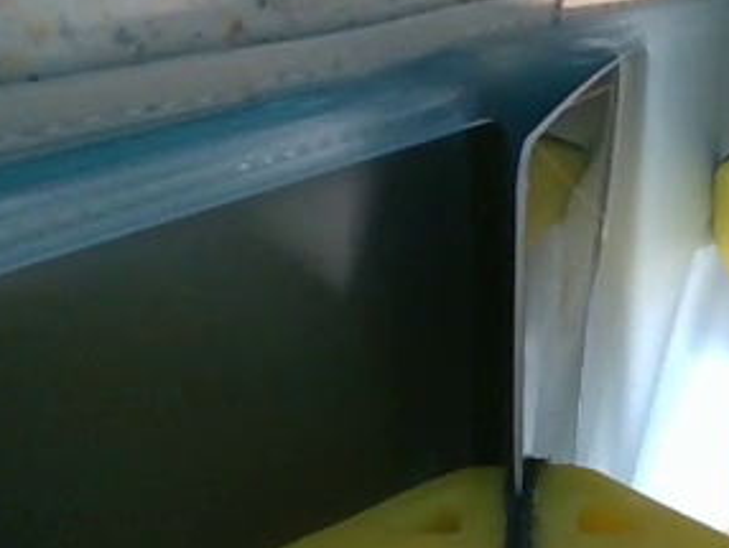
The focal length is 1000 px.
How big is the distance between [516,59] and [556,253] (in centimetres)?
2.4

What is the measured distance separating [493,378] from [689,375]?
0.053 m

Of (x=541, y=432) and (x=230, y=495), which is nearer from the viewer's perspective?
(x=230, y=495)

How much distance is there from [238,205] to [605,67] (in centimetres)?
5.2

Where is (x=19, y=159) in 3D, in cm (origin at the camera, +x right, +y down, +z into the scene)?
(-2.5, -0.9, 7.7)

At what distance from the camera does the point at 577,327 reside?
12.6 centimetres

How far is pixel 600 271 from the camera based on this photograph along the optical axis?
5.01 inches

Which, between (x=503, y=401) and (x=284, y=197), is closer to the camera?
(x=284, y=197)

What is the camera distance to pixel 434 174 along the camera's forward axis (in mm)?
104

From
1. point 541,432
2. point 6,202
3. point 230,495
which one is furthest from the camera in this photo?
point 541,432

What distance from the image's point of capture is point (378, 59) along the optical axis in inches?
3.79

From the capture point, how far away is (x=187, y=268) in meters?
0.088

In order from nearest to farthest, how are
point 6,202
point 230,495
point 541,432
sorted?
point 6,202
point 230,495
point 541,432

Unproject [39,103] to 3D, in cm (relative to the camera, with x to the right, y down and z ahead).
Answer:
(-2.4, -1.3, 7.7)

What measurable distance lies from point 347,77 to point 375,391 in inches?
1.32

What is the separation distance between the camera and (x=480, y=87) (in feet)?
0.343

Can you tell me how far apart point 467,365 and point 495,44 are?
0.121 ft

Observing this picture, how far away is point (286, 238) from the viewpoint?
94 millimetres

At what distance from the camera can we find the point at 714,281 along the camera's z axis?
0.151 meters

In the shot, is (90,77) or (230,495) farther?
(230,495)

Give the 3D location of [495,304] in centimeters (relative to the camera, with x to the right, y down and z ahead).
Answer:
(1.5, 0.3, 11.3)

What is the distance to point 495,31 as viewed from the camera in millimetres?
105

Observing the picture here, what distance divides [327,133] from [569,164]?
0.035m
